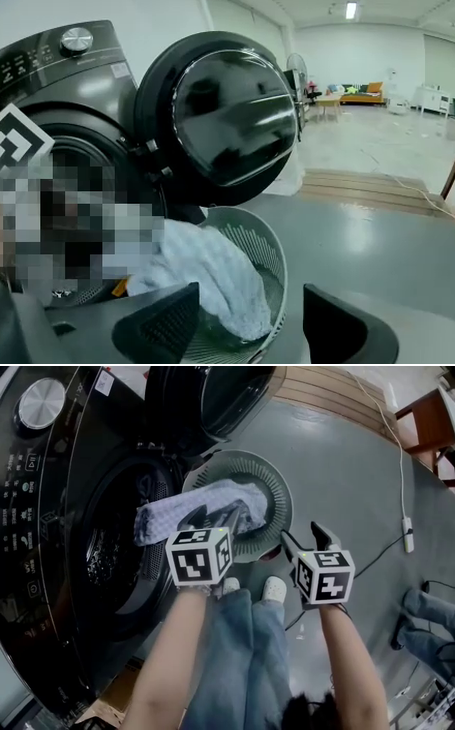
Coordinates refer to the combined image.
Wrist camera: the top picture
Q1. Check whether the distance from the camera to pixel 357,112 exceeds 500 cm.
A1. No.

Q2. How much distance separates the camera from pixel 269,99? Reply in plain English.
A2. The z-distance from the camera to pixel 269,99 is 38.2 cm.

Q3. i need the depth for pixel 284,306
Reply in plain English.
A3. The z-distance from the camera to pixel 284,306 is 15.6 cm.

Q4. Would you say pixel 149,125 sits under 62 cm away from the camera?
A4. Yes.

